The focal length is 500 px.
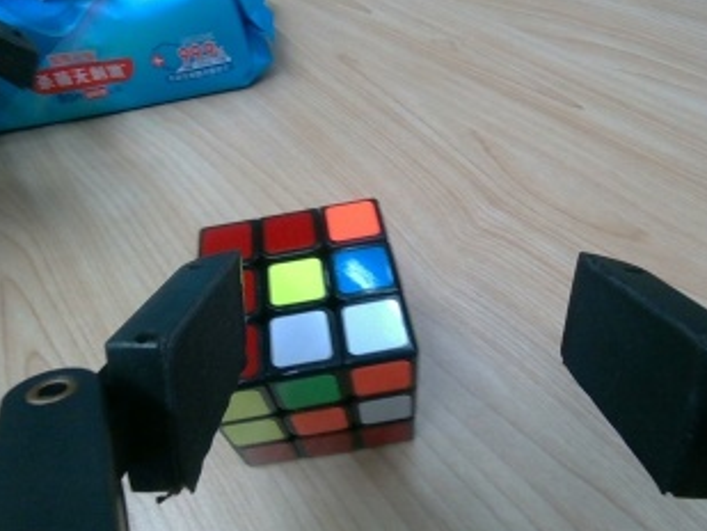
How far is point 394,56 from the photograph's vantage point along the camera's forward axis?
0.32m

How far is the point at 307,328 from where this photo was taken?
12.5 cm

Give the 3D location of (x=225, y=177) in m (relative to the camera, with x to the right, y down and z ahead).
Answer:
(-0.065, -0.045, 0.253)

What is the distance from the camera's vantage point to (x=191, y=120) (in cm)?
29.1

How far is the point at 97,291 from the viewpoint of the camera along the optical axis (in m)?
0.21

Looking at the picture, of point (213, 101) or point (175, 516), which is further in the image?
point (213, 101)

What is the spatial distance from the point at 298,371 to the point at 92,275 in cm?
14.4

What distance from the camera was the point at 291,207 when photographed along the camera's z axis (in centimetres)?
23.5

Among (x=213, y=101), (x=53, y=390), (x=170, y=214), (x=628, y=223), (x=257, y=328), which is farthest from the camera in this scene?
(x=213, y=101)

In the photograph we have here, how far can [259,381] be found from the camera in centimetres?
11.9

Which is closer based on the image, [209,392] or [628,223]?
[209,392]

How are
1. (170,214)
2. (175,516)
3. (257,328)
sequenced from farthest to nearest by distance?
(170,214), (175,516), (257,328)

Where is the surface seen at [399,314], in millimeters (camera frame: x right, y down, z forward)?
(11, 12, 125)

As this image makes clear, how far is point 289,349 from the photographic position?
12.2 cm

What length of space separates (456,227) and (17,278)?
19.7 centimetres

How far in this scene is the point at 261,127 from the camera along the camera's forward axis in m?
0.28

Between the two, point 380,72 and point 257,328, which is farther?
point 380,72

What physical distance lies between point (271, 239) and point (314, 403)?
0.159ft

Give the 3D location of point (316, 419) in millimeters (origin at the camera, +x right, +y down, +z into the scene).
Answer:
(-10, 43, 138)

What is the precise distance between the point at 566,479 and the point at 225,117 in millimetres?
248

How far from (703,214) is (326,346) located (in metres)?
0.19

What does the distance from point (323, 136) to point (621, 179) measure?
149 millimetres

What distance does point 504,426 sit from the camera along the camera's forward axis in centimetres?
16.1
